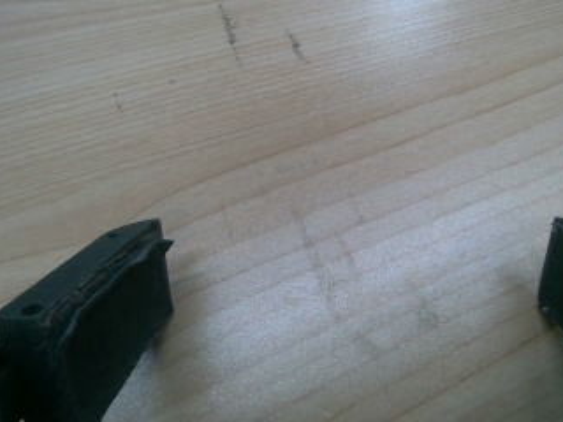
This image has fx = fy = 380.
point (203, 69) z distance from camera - 0.136 m
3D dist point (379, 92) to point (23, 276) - 0.118 m
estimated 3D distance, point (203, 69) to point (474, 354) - 0.121 m
